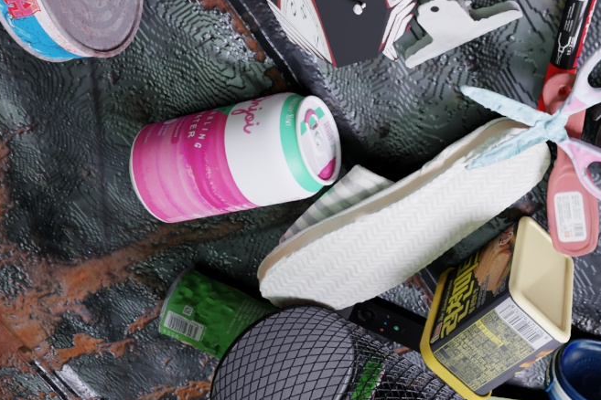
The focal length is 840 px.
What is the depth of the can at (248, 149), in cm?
70.8
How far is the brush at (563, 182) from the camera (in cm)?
66.0
